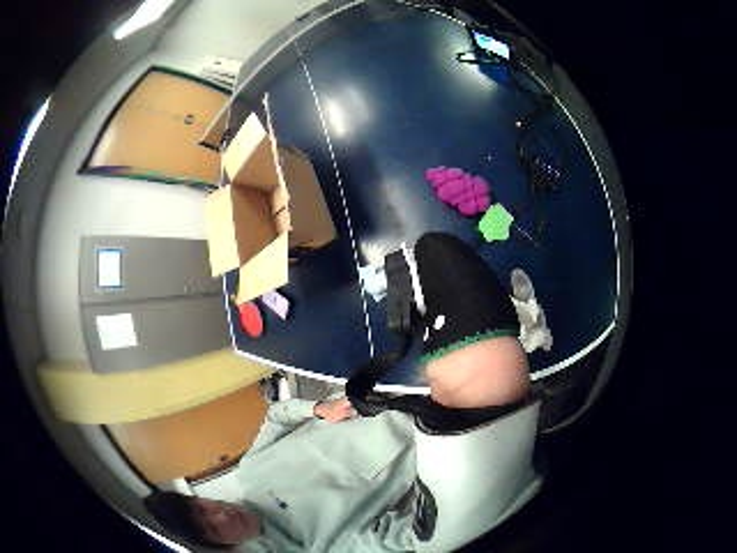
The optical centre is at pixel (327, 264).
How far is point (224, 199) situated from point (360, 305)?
0.490 metres

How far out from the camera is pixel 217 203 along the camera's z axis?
0.477m

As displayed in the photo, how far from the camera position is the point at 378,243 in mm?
389

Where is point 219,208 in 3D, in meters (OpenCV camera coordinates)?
(-0.320, -0.168, 0.471)

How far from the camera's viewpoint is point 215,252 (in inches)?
17.62

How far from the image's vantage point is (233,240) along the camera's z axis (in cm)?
43.6

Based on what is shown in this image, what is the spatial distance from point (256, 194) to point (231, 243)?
0.222 meters

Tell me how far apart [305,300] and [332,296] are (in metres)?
0.098

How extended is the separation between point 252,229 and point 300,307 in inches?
10.79

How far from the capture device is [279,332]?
581mm

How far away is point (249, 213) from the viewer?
0.512 meters

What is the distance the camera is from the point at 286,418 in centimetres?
48.0

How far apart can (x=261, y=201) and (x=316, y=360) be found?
0.544 meters

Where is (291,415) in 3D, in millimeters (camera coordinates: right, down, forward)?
(-120, 509, 475)

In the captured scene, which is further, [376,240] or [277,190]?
[277,190]

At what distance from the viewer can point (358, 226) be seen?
16.47 inches

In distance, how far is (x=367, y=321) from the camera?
408 millimetres

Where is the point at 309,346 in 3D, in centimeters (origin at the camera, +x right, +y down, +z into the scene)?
(-5.2, 24.9, 50.8)

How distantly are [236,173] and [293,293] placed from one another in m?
0.409
